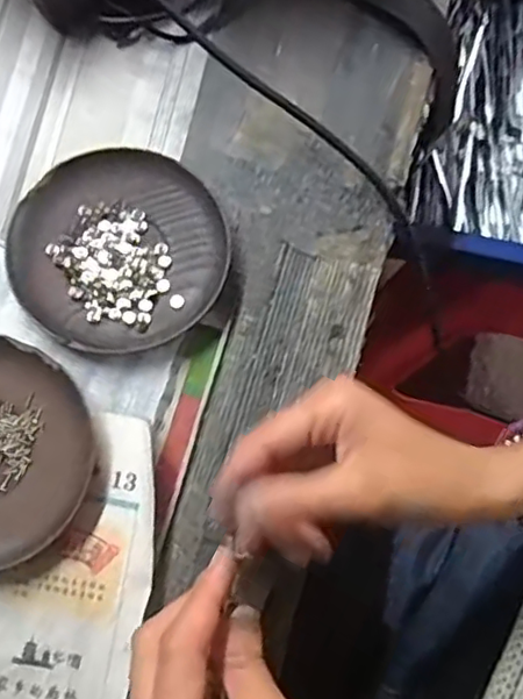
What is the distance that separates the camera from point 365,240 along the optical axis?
397mm

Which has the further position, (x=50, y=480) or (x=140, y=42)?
(x=140, y=42)

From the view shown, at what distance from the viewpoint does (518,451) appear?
0.322 meters

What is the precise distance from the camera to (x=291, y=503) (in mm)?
278

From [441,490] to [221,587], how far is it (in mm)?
100

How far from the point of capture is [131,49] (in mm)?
412

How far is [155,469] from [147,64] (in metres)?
0.242

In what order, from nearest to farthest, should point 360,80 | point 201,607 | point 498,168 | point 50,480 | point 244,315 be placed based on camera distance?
point 201,607
point 50,480
point 244,315
point 360,80
point 498,168

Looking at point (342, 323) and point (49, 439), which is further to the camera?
point (342, 323)

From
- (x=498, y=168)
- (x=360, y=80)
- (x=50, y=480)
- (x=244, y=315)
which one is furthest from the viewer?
(x=498, y=168)

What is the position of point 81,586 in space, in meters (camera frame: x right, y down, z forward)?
(-0.091, 0.119, 0.324)

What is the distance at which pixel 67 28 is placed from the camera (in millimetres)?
410

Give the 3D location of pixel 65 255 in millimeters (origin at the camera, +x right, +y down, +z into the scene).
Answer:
(-108, -51, 363)

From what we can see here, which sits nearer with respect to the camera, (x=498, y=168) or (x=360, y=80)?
(x=360, y=80)

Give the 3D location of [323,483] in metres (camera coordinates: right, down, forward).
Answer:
(0.025, 0.056, 0.282)

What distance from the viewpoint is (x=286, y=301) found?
1.254 feet

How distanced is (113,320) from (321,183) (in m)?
0.146

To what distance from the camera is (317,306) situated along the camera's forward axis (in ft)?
1.259

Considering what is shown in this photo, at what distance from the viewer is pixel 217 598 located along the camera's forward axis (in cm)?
26.5

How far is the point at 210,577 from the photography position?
0.271m

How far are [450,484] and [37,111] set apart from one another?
310 mm

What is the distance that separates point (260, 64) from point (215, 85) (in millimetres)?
32

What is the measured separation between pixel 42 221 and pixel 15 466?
0.134 metres
